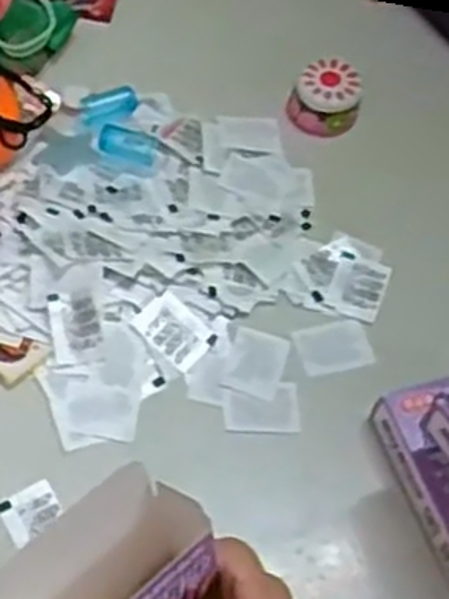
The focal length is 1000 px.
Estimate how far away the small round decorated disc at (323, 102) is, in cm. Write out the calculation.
Edge pixels: (323, 58), (323, 138)
Real size ≈ 4.0 cm
Size in the image = 138 - 58 = 80 px
Depth = focal length × real size / size in the image = 1000 × 4.0 / 80 = 50.0 cm
